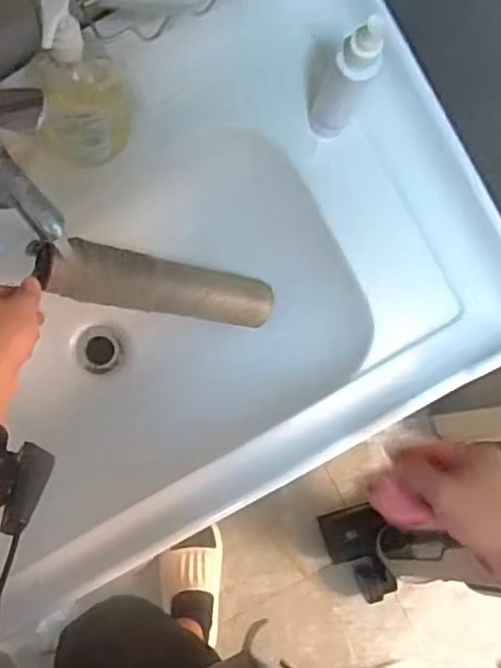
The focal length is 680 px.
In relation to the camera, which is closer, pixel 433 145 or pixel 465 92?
pixel 433 145

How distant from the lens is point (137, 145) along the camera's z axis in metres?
0.779

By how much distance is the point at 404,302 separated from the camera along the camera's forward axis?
0.763 m

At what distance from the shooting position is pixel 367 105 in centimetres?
76.8

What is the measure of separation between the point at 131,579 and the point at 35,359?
657mm

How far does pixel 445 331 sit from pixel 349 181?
0.599ft

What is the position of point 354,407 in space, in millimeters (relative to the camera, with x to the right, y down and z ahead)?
(101, 80, 719)

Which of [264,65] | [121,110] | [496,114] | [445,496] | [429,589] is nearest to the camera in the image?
[445,496]

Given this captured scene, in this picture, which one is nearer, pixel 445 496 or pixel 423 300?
pixel 445 496

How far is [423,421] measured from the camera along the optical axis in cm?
151.8

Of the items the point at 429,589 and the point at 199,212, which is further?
the point at 429,589

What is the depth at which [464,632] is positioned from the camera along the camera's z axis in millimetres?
1434

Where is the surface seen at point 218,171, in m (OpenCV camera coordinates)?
(-0.042, -0.164, 0.789)

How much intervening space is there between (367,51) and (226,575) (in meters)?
1.034

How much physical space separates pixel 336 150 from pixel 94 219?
265 mm

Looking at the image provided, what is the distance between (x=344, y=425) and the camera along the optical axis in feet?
2.339

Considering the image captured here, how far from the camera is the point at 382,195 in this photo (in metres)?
0.778

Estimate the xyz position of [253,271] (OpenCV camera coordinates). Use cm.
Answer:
(-0.2, -6.2, 81.2)

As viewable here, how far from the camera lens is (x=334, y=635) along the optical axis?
4.592 feet

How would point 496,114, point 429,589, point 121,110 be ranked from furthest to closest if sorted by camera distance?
point 429,589, point 496,114, point 121,110

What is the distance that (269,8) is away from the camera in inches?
29.33

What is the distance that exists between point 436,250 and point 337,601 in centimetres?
91.1

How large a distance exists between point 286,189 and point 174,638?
0.491 m
